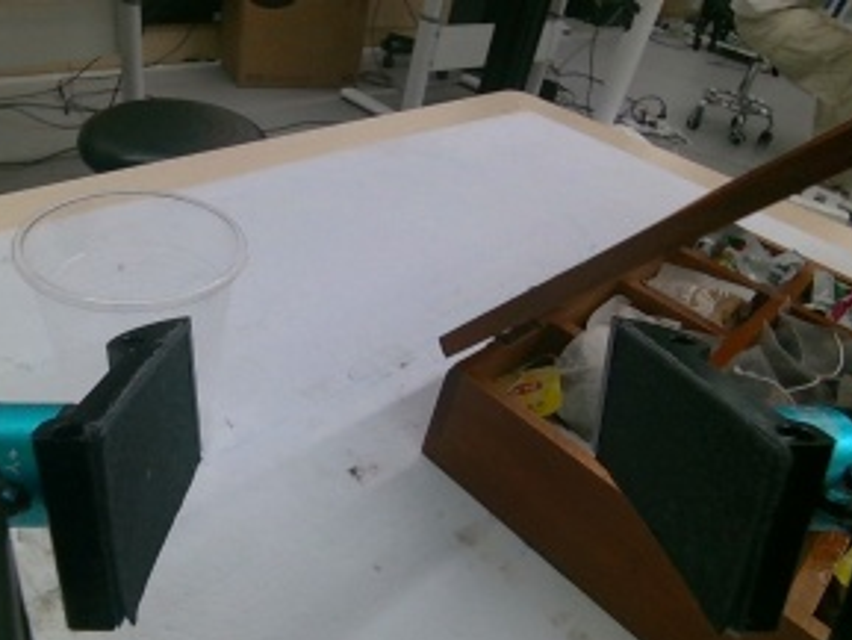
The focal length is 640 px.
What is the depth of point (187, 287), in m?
0.236
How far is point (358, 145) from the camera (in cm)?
52.9
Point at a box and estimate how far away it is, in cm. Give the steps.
Position in the image: (293, 39)
Opposite edges: (222, 44), (361, 44)
Apparent size = 361 - 222 = 139 px
True size ~ 55.9 cm
Distance from the camera = focal length * true size / apparent size = 640 * 55.9 / 139 = 257.4 cm
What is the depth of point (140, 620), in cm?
20.5
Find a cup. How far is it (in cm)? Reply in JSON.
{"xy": [128, 258], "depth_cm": 23.3}
